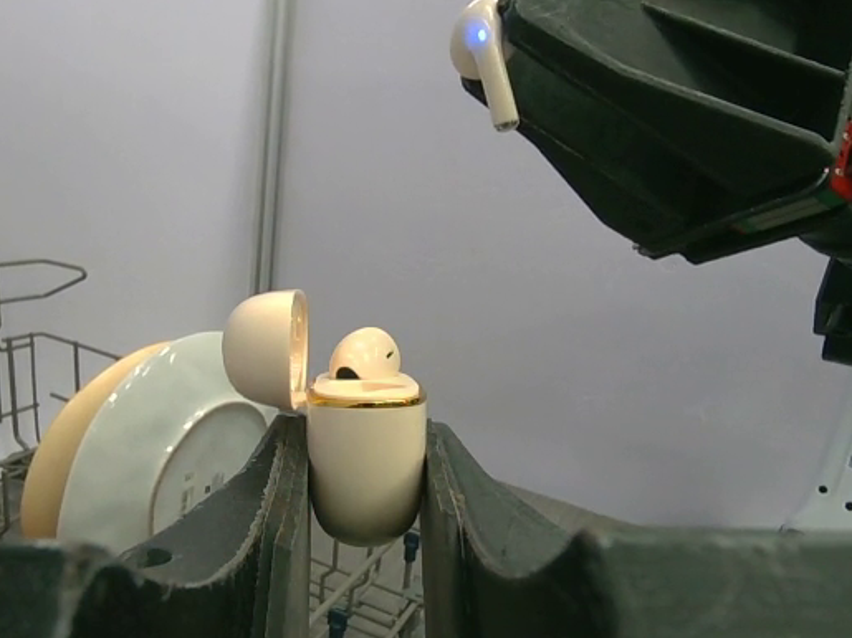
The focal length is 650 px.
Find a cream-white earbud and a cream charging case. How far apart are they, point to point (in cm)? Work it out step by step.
Cream-white earbud: at (478, 48), depth ~ 14.3 cm
Cream charging case: at (366, 423), depth ~ 11.2 cm
Offset across the image ~ 8.4 cm
Depth offset = 14.3 - 11.2 = 3.1 cm
Distance = sqrt(offset across the image**2 + depth offset**2) = sqrt(8.4**2 + 3.1**2) = 9.0 cm
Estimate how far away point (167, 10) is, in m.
0.78
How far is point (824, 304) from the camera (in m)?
0.27
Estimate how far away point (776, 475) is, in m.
0.72
